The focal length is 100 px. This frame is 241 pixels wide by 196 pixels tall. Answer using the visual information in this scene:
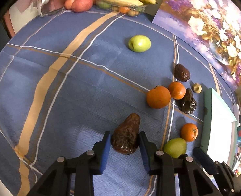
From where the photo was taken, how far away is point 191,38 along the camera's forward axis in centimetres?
26.2

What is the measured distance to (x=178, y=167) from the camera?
0.055m

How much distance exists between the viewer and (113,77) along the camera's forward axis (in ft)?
0.546

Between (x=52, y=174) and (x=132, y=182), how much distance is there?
122 mm

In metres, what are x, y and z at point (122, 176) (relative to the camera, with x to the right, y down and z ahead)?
(0.002, 0.115, 0.114)

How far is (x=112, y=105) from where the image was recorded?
150 mm

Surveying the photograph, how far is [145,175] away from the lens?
4.73 inches

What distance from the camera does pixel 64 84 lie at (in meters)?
0.146

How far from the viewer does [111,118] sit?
0.470 ft

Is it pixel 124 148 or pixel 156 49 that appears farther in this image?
pixel 156 49

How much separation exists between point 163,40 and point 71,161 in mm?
328

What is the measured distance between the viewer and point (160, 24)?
10.78 inches

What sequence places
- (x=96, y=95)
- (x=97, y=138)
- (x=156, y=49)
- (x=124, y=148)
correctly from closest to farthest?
(x=124, y=148) < (x=97, y=138) < (x=96, y=95) < (x=156, y=49)

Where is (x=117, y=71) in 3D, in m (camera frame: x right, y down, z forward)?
(-0.006, -0.045, 0.171)

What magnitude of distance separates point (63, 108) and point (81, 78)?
0.055 meters

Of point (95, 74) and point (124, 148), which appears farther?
point (95, 74)

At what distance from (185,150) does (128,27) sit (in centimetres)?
31.0
